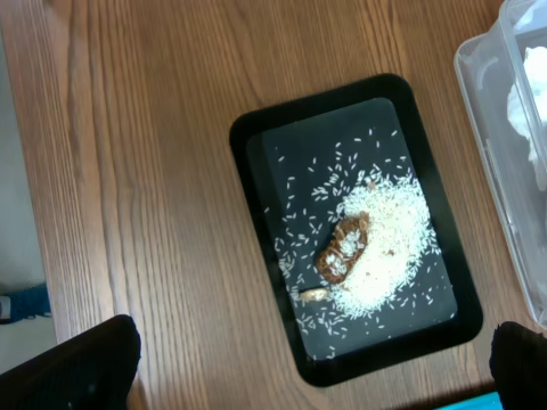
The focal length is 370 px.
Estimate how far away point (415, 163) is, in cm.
39.5
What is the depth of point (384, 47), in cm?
40.7
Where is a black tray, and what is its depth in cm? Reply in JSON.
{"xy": [286, 134], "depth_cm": 39.6}
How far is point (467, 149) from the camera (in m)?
0.401
